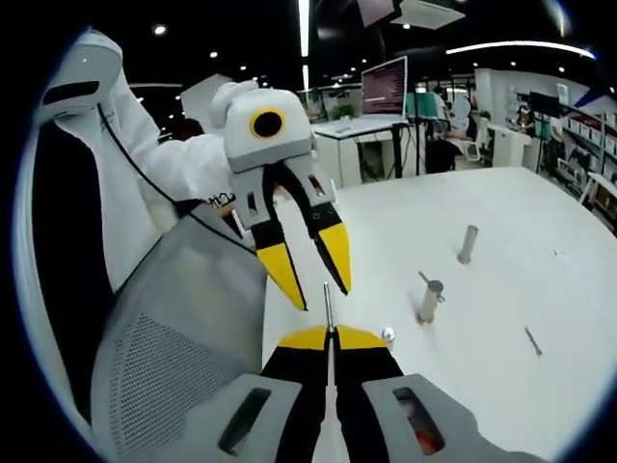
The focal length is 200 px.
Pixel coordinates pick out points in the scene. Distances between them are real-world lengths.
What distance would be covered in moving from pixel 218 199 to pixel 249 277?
688mm

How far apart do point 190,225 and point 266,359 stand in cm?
22.0

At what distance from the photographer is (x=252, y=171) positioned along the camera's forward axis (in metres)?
0.17

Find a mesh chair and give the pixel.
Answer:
[174, 358]

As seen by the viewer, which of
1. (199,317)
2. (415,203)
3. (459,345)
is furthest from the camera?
(415,203)

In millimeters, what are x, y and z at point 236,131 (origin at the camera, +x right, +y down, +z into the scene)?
(-65, -80, 132)

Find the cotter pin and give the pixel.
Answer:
[328,307]

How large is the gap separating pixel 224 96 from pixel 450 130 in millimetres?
2610

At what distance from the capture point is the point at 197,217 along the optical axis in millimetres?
265

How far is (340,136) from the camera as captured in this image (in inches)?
21.44

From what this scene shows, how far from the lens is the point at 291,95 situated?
4.96 inches

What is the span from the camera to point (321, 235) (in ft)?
0.46

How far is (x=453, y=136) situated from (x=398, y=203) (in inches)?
84.39

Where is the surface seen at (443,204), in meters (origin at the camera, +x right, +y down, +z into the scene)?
(0.300, -0.077, 0.433)

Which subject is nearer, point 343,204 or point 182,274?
point 182,274

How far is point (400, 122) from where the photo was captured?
1.763ft

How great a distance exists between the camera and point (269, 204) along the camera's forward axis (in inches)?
6.36

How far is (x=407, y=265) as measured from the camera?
0.30 meters

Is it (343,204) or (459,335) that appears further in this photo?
(343,204)
